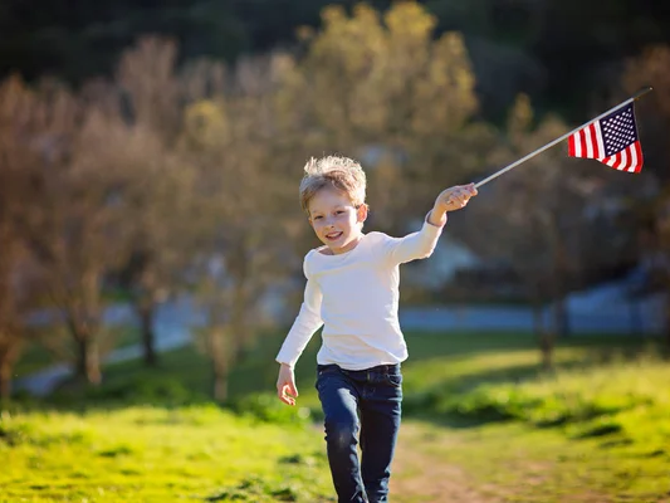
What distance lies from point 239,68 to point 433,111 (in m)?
11.2

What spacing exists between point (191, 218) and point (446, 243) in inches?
704

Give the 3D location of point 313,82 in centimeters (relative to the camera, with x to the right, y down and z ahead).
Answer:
(-45, -356, 1923)

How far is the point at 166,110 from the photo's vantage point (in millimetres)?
27403

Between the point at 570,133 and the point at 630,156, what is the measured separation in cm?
47

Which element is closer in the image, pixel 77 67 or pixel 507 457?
pixel 507 457

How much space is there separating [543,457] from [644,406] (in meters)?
1.89

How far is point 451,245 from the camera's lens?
37253 millimetres

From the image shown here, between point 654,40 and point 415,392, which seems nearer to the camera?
point 415,392

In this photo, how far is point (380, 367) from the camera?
4.35 meters

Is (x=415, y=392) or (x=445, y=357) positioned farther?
(x=445, y=357)

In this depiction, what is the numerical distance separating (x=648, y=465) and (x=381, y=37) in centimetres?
1383

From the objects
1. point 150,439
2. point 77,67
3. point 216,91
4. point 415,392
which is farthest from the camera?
point 77,67

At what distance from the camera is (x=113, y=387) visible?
1628 cm

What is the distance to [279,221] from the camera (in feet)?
64.6

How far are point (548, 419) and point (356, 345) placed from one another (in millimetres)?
5835

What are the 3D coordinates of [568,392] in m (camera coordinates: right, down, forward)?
(2.78, 1.68, 10.85)

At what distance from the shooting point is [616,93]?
23958 mm

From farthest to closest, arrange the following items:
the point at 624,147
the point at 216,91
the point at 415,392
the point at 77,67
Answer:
the point at 77,67 > the point at 216,91 > the point at 415,392 > the point at 624,147

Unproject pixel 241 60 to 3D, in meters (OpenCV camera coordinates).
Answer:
(-3.04, -6.23, 29.92)

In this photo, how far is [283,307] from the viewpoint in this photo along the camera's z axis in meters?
21.2

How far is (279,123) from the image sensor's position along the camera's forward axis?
19655 mm

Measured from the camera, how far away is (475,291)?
115 ft
